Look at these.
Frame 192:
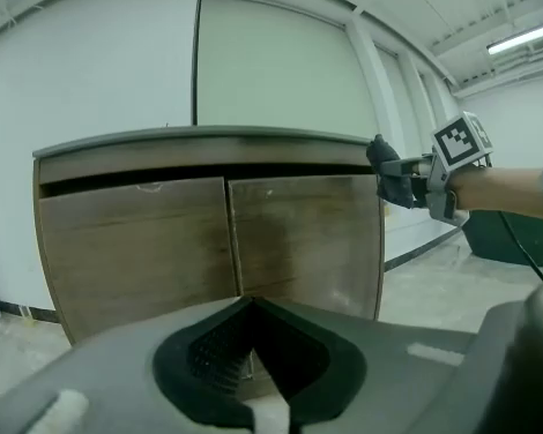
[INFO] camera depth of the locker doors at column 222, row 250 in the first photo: 0.287m.
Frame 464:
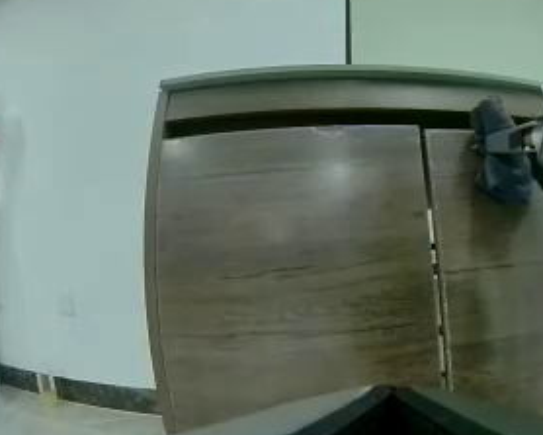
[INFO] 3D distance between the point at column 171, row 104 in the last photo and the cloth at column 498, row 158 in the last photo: 0.464m.
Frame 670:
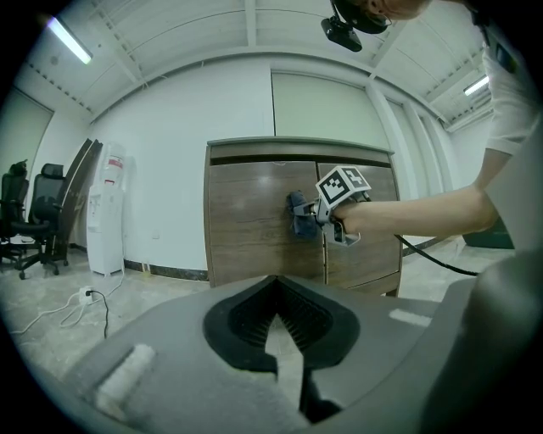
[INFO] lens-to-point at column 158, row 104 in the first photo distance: 0.656m.
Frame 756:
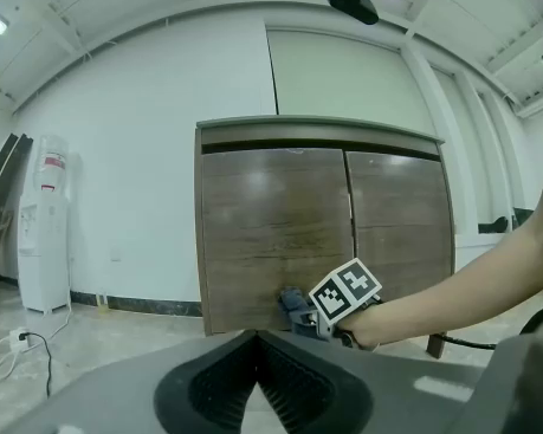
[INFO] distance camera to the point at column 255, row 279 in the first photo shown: 0.310m.
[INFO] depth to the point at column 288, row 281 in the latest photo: 0.397m.
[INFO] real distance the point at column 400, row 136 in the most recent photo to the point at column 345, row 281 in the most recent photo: 0.494m.
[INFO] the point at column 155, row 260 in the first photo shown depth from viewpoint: 0.245m.
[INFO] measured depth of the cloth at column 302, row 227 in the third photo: 0.342m.
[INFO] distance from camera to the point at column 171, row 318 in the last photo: 0.794m.
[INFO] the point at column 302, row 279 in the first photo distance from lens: 0.346m.
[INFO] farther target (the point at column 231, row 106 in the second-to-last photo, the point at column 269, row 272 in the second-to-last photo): The point at column 231, row 106 in the second-to-last photo.
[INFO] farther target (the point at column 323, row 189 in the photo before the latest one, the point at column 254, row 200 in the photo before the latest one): The point at column 254, row 200 in the photo before the latest one.
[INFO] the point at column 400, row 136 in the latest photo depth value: 0.473m.
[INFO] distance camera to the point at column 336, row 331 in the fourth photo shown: 0.261m.
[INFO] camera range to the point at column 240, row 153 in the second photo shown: 0.405m.
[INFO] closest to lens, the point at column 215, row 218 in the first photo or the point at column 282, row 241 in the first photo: The point at column 215, row 218 in the first photo.
